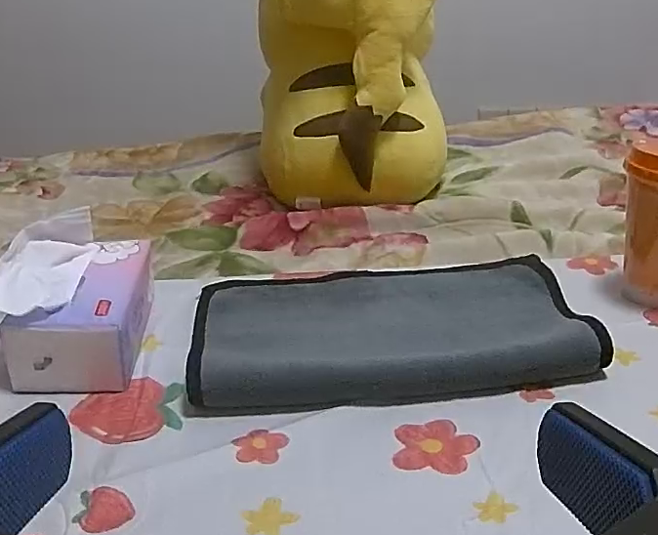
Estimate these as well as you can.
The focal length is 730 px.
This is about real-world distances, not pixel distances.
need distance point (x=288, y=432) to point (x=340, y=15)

20.2 inches.

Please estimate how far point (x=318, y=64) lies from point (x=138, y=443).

21.7 inches.

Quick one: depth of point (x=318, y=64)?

33.5 inches.

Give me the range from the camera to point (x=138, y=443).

17.4 inches.

